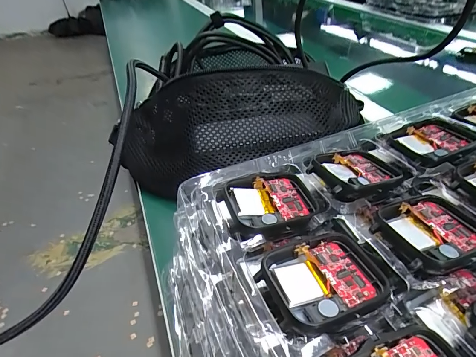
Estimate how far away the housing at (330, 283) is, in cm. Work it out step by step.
Edge pixels: (281, 325), (381, 270)
True size ≈ 4.5 cm
Size in pixels = √((381 − 281)² + (325 − 270)²) = 114 px
Focal length ≈ 310 px
Depth = focal length × true size ÷ size in pixels = 310 × 4.5 ÷ 114 = 12.2 cm
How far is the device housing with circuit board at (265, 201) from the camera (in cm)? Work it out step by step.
Edge pixels: (225, 204), (318, 204)
True size ≈ 4.7 cm
Size in pixels = 318 − 225 = 93 px
Depth = focal length × true size ÷ size in pixels = 310 × 4.7 ÷ 93 = 15.7 cm
